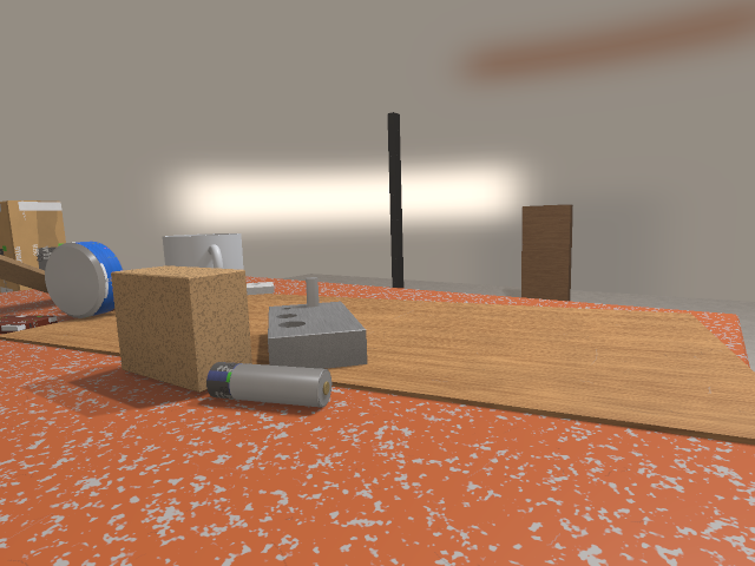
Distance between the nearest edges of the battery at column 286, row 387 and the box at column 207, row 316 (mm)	5 mm
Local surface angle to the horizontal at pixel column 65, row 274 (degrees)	90°
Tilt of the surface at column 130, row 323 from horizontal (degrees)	90°
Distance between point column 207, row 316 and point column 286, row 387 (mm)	69 mm
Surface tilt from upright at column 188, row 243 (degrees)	0°
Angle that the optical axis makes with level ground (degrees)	8°
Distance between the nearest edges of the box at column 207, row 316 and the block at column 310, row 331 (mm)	11 mm
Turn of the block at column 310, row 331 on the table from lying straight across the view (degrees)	77°
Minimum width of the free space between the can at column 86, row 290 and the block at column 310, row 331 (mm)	216 mm
